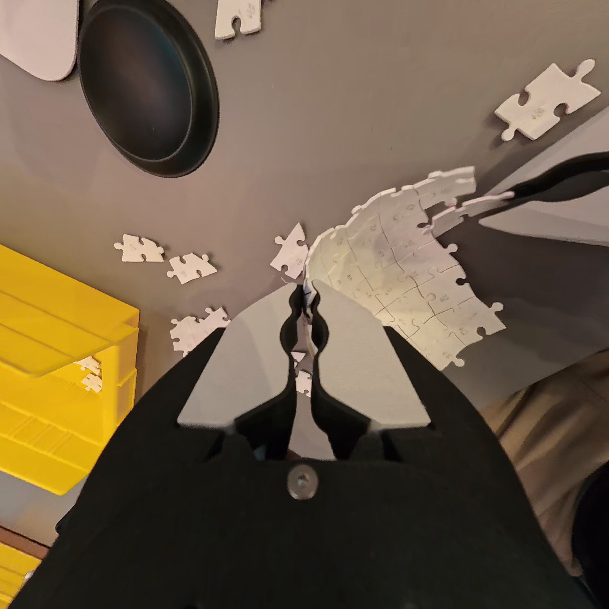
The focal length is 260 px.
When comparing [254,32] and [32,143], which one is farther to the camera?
[32,143]

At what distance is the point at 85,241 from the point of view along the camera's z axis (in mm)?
228

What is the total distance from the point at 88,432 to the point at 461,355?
426 millimetres

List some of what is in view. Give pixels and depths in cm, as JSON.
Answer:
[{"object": "yellow bin", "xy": [59, 346], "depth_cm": 18.9}, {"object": "grey table", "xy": [330, 115], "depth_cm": 15.0}, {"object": "black bowl", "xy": [148, 89], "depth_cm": 15.0}]

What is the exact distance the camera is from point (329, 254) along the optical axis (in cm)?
15.3

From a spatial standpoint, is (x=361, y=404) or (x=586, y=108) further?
(x=586, y=108)

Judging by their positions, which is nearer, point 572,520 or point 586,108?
point 586,108

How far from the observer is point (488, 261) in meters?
0.173

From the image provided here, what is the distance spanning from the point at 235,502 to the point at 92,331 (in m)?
0.233

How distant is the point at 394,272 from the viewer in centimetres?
18.3

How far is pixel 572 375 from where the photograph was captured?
0.266 metres

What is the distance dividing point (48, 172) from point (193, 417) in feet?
0.849

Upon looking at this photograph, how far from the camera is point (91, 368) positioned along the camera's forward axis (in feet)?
1.035

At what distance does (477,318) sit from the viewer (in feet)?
0.552

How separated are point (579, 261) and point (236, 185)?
0.230 metres

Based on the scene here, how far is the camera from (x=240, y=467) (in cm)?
5.1

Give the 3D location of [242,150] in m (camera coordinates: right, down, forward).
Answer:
(-0.041, -0.102, 0.168)

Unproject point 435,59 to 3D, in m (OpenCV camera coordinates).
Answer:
(0.067, -0.125, 0.130)
